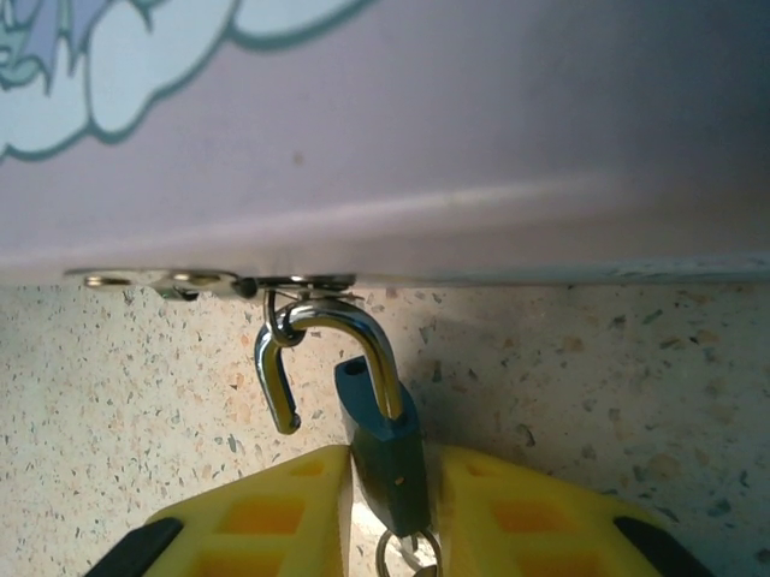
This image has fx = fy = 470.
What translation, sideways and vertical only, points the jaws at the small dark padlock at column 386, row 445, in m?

0.001 m left and 0.016 m up.

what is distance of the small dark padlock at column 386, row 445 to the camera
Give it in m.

Somewhere near 0.077 m.

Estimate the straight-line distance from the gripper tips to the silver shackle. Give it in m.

About 0.041 m from the silver shackle.

